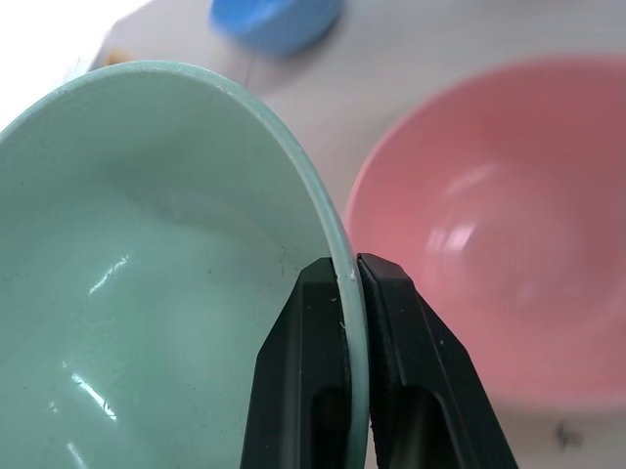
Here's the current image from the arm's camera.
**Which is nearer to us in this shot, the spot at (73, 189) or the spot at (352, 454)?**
the spot at (352, 454)

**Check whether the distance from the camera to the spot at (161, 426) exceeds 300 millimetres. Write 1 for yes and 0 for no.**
0

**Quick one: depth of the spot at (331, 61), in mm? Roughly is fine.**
about 326 millimetres

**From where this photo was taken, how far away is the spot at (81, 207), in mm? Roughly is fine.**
about 134 millimetres

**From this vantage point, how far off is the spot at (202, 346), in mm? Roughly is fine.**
about 127 millimetres

